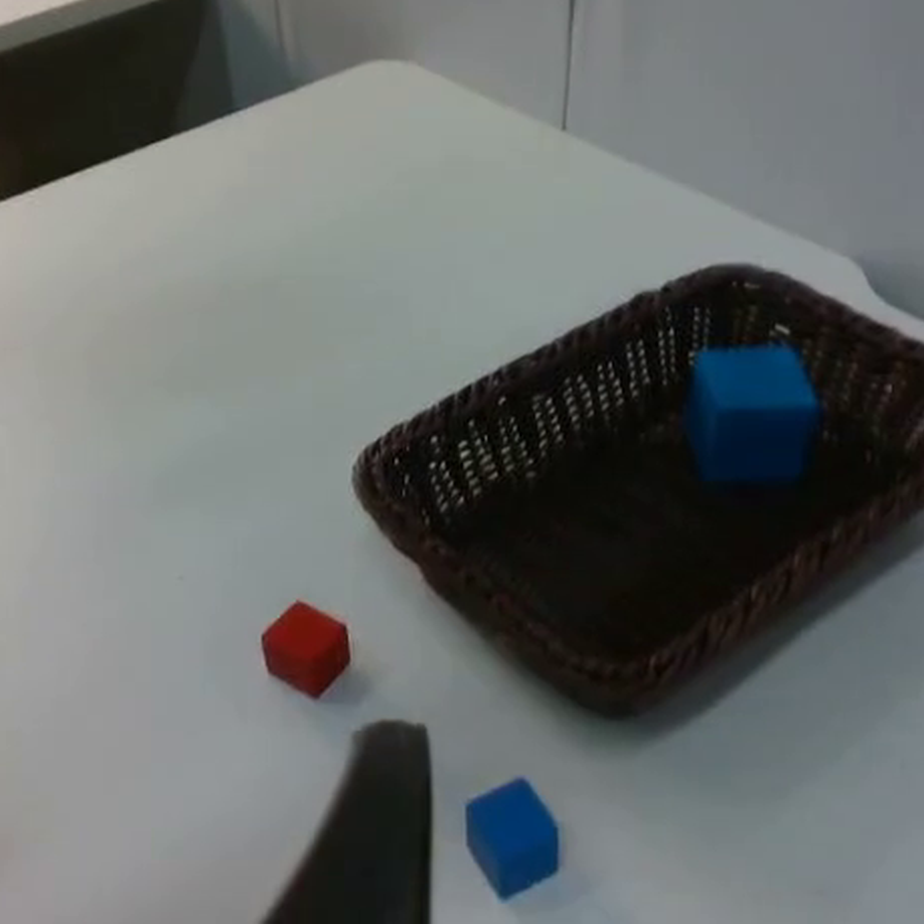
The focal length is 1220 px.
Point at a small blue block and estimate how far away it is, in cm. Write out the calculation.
Location: (512, 838)
Opposite edges: (489, 791), (535, 883)
Size in pixels = √((535 - 489)² + (883 - 791)²) = 103 px
Actual size ≈ 4.0 cm
Depth = focal length × actual size / size in pixels = 1220 × 4.0 / 103 = 47.4 cm
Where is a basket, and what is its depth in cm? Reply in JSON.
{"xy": [544, 496], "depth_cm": 64.5}
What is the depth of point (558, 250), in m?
0.847
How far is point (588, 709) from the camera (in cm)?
55.8
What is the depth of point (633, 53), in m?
0.883
